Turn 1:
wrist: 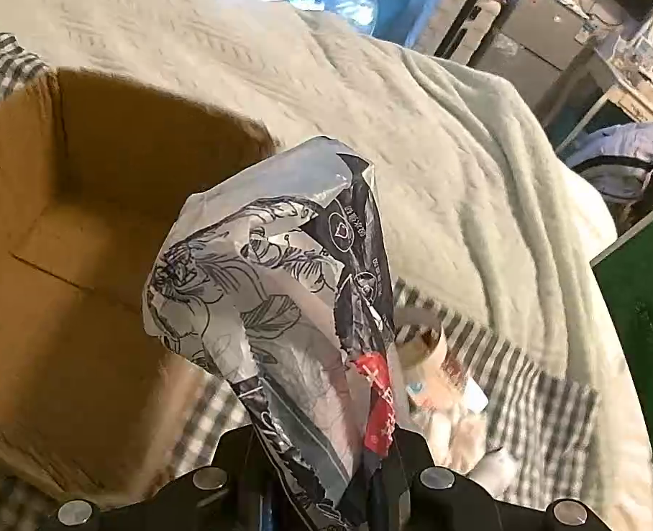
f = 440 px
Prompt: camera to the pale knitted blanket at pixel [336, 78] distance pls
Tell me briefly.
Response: It's roughly 0.662 m from the lens.

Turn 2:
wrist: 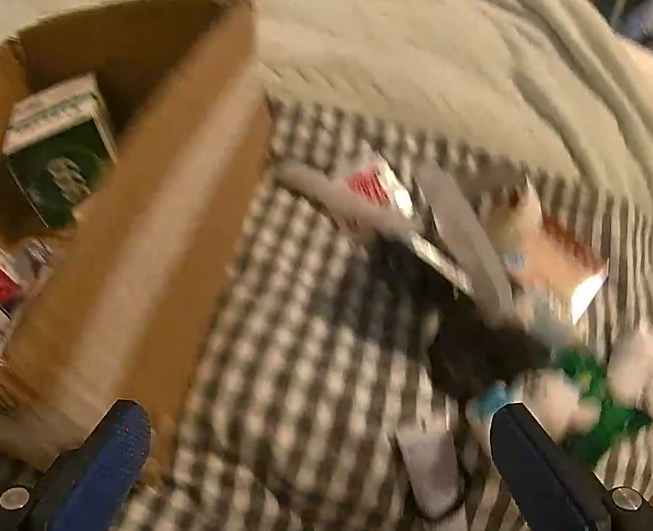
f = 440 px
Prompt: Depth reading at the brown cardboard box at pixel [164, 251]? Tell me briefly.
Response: Close to 0.175 m.

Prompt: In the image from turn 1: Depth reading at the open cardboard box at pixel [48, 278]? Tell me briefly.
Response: Approximately 0.335 m.

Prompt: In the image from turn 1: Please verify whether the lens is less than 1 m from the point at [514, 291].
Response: Yes.

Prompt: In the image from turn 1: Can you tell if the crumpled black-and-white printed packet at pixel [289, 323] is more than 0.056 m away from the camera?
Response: Yes.

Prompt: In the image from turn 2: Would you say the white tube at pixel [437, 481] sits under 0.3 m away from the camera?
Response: Yes.

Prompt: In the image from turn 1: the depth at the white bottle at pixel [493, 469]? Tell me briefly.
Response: I'd estimate 0.383 m.

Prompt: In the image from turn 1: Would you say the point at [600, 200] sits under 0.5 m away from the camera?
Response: No.

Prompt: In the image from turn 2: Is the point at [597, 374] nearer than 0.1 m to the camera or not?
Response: No.

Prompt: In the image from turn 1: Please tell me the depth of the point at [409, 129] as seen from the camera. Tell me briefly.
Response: Approximately 0.633 m.

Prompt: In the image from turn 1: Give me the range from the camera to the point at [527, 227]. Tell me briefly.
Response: Around 0.596 m.

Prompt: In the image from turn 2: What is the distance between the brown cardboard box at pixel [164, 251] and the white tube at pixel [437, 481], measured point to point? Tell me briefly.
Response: Roughly 0.188 m.

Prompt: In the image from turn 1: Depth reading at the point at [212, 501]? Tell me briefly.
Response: Depth: 0.071 m.

